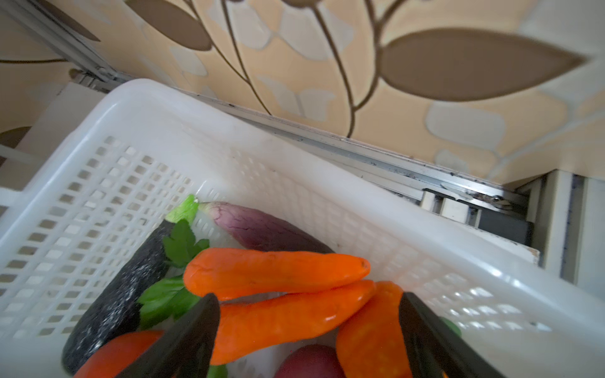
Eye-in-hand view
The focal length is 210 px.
If only the left half of the picture were blacked out, would the white basket at (196, 108) be mostly blacked out too? -> yes
In an unaltered print of this photo, which half, right or left, should you tell a friend to check for the part of the white basket at (196, 108)? -> left
